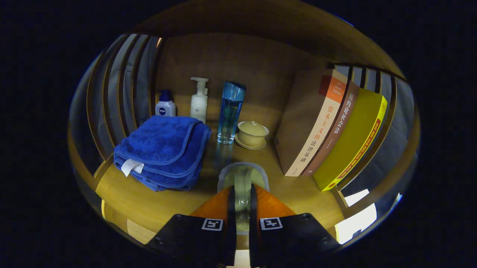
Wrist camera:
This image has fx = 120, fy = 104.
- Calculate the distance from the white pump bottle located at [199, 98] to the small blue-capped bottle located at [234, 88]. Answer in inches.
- 3.8 in
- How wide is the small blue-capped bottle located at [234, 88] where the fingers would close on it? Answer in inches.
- 1.8 in
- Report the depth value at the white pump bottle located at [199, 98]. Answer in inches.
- 10.9 in
